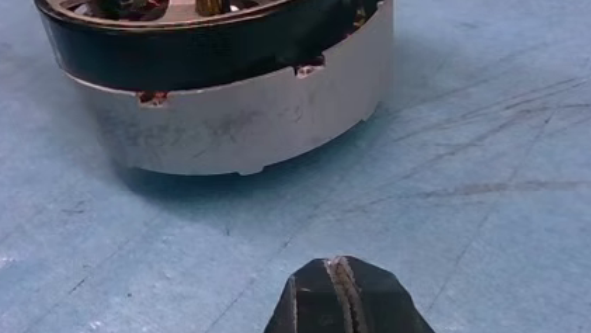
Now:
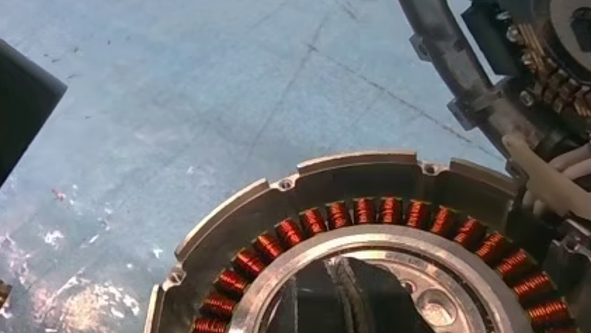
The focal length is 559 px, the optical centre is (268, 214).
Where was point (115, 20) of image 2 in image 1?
out of view
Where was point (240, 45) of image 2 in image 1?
out of view
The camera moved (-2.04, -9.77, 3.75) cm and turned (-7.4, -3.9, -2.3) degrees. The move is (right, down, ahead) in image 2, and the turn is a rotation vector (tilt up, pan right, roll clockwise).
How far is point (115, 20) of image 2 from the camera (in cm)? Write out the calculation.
Same point in image 1: out of view, so can't triangulate
Estimated depth ≈ 25.6 cm
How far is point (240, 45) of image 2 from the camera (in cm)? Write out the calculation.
Same point in image 1: out of view, so can't triangulate
Estimated depth ≈ 22.6 cm
